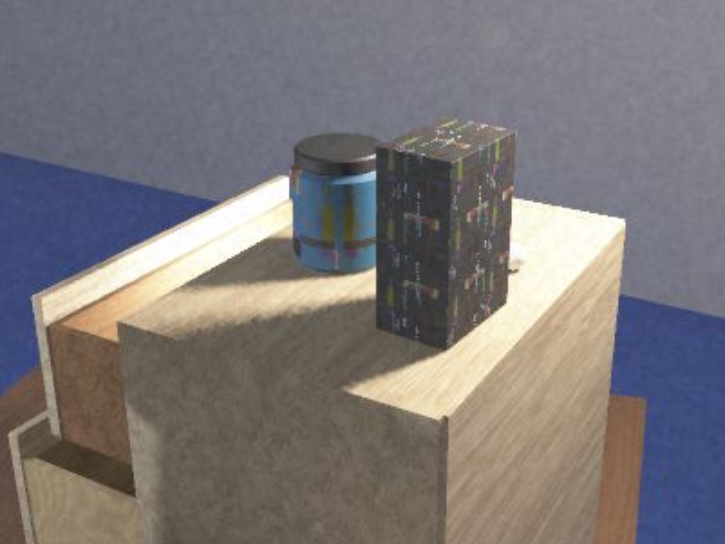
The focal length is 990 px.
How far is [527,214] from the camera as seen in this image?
1.010 metres

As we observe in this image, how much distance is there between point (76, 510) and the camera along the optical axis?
98.1cm

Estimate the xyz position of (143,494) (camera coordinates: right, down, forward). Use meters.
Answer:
(-0.186, 0.190, 0.873)

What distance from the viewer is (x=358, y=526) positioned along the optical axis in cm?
74.9

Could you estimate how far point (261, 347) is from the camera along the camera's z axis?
765mm

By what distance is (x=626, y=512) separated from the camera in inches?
53.48

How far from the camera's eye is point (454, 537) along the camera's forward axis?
0.735m

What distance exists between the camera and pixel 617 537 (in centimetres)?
131.3

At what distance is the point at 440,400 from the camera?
0.693 metres

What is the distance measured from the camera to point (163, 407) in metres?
0.817

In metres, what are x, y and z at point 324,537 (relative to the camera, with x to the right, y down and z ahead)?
(-0.028, 0.204, 0.773)
